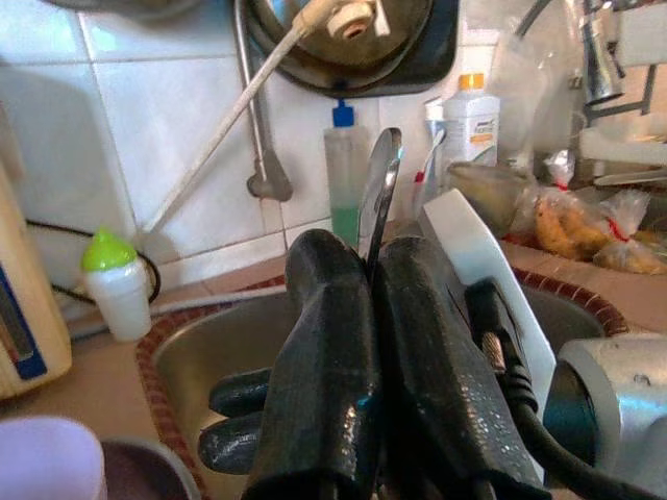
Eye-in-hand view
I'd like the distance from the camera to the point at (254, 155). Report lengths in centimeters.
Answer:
Around 56.6 centimeters.
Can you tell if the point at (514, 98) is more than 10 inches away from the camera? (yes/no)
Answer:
Yes.
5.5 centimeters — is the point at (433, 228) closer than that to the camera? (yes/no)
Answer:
No.
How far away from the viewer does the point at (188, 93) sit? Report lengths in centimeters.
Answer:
Around 50.2 centimeters.
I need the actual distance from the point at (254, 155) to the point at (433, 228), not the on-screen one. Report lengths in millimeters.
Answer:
Around 471 millimeters.
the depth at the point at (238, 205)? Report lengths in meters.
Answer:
Around 0.569 meters.
